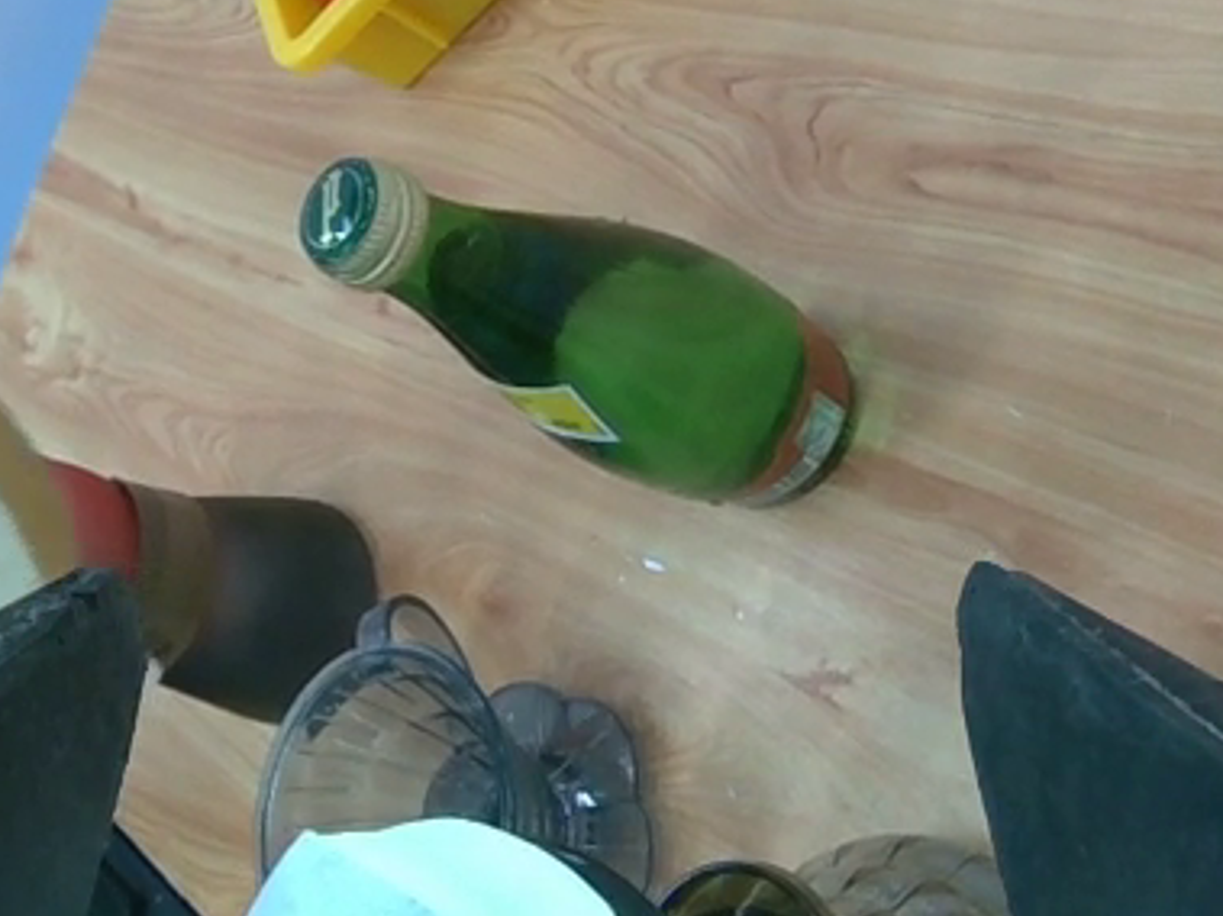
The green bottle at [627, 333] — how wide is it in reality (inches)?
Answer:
2.2 inches
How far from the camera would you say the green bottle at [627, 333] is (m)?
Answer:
0.346 meters
